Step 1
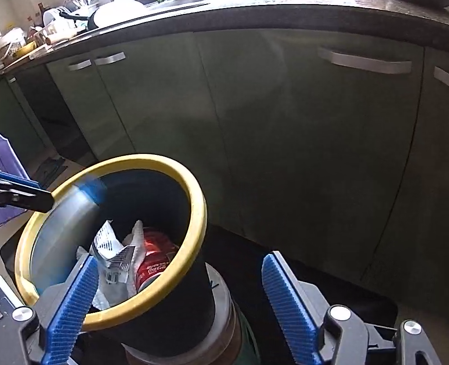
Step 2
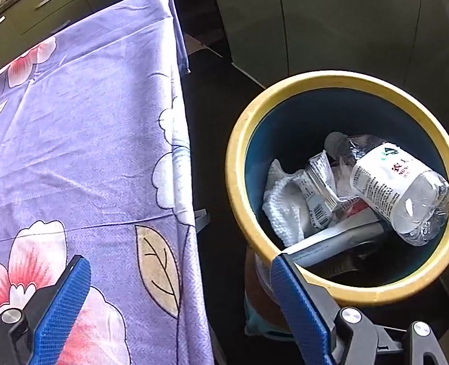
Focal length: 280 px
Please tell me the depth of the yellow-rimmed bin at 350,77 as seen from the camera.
266 mm.
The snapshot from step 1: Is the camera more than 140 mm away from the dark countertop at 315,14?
Yes.
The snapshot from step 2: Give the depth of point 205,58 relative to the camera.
About 1402 mm from the camera.
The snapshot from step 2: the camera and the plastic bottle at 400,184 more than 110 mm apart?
Yes.
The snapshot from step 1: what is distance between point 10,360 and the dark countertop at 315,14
I get 446 mm.
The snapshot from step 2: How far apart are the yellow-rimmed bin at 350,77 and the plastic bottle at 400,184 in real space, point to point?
Somewhere around 132 mm.
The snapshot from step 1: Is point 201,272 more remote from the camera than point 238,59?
No.
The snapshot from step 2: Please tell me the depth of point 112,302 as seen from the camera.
It's about 145 mm away.
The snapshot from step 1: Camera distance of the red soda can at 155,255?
It's about 350 mm away.
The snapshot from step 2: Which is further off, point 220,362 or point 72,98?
Probably point 220,362.
